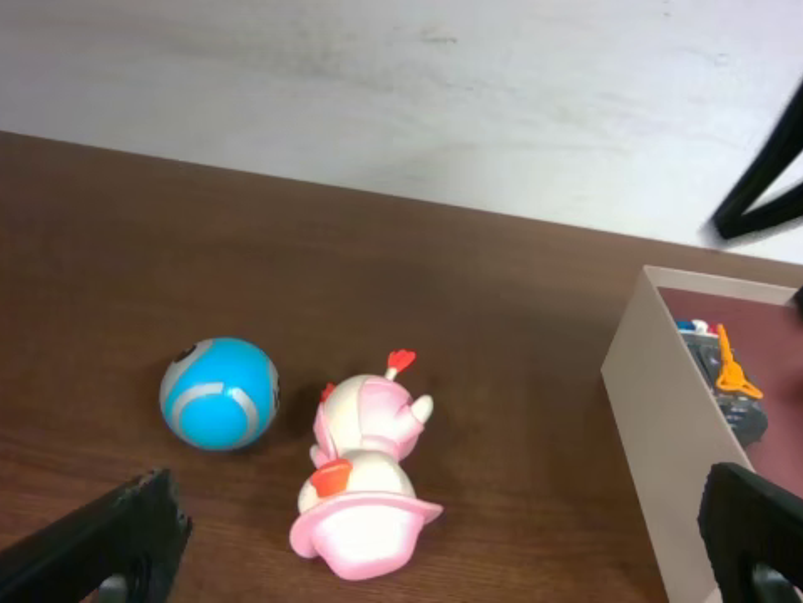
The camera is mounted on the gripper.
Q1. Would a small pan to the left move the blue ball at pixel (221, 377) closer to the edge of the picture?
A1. no

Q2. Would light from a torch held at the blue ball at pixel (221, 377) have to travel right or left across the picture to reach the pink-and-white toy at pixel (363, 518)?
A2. right

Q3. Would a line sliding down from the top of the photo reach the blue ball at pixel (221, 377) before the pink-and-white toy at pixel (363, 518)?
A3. yes

